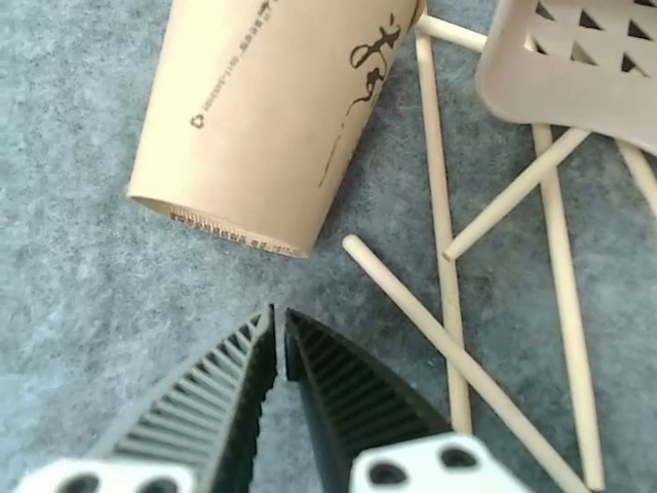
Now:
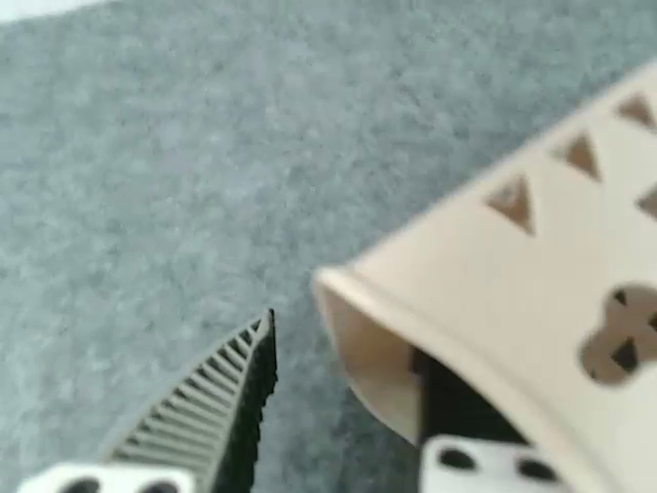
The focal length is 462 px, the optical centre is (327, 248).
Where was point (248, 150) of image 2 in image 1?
out of view
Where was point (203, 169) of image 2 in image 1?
out of view
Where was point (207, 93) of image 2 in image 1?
out of view
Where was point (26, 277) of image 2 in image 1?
out of view
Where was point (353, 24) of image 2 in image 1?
out of view
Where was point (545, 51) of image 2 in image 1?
out of view
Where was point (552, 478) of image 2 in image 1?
on the gripper
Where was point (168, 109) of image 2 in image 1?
out of view
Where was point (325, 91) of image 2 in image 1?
out of view
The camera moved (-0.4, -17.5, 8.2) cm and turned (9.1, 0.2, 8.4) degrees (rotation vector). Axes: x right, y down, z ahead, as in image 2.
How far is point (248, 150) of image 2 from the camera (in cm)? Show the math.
Match in image 1: out of view, so can't triangulate
Estimated depth ≈ 18.4 cm
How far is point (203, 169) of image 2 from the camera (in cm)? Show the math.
Match in image 1: out of view, so can't triangulate
Estimated depth ≈ 18.3 cm
